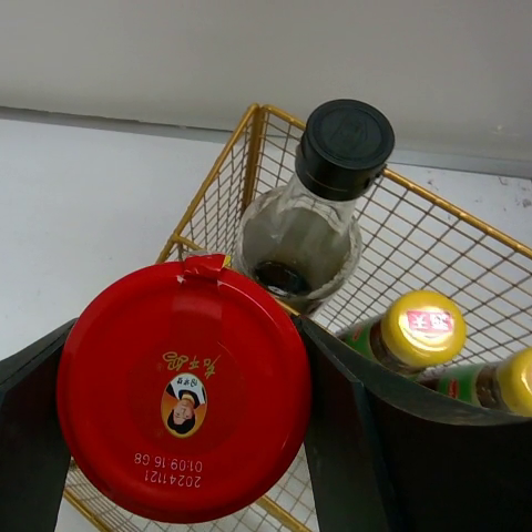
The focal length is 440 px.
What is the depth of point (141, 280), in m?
0.112
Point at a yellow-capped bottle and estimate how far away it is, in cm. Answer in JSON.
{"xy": [518, 385], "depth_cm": 17.6}
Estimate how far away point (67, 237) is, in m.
0.461
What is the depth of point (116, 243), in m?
0.459
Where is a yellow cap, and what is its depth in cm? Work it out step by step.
Position in the image: (423, 324)
Edge pixels: (396, 300), (452, 357)
Size in the image = sqrt((452 - 396)^2 + (357 - 300)^2) = 80 px
Actual size ≈ 3.2 cm
Depth = focal length * actual size / size in the image = 440 * 3.2 / 80 = 17.6 cm
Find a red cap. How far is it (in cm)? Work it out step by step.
Position in the image: (185, 370)
Edge pixels: (92, 482), (274, 301)
Size in the image = sqrt((274 - 92)^2 + (482 - 301)^2) = 257 px
Actual size ≈ 6.1 cm
Depth = focal length * actual size / size in the image = 440 * 6.1 / 257 = 10.4 cm
